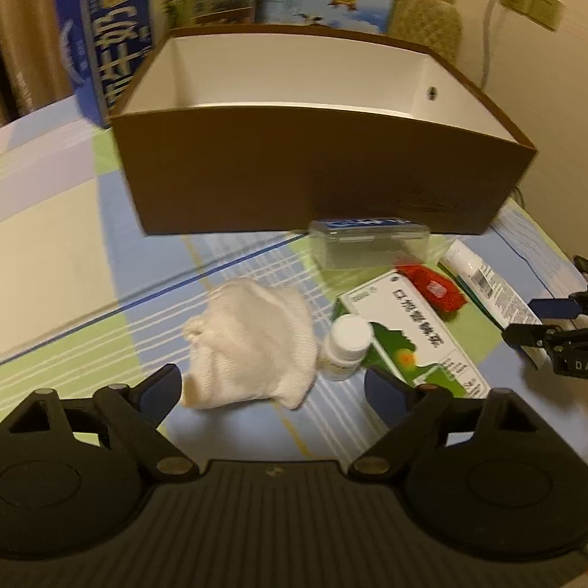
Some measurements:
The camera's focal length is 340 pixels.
Does the small white bottle at <348, 339> measure less than 41 mm from side to side? Write 1 for yes and 0 for no.
1
Please compare the red snack packet at <441, 292> and the small white bottle at <348, 339> and say which is nearer to the camera.
the small white bottle
Estimate depth: the white cloth at <253, 342>.
183 mm
